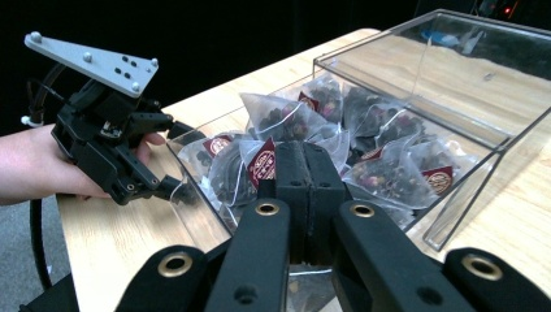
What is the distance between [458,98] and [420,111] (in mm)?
205

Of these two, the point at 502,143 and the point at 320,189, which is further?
the point at 502,143

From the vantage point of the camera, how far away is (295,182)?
0.09 m

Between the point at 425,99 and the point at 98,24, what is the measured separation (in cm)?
105.3

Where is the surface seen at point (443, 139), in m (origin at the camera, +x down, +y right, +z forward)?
(-0.010, 0.106, 0.177)

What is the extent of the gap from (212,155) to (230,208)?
0.04 m

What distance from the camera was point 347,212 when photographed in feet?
0.24

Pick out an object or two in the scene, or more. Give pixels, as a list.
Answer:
- tea bag [264, 161]

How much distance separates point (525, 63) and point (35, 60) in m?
1.23

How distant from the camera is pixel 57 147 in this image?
0.25 meters

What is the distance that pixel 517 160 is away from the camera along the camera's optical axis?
0.22 metres

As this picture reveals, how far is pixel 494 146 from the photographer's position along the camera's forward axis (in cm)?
15.5

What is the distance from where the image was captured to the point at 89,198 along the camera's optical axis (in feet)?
0.96

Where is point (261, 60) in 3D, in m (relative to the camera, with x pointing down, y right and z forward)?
(-0.481, -0.066, 1.426)

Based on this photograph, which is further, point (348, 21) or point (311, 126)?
point (348, 21)

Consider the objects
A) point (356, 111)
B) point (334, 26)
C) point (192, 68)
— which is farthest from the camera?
point (334, 26)

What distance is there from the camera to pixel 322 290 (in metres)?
0.12

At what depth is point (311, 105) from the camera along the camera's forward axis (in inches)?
8.30
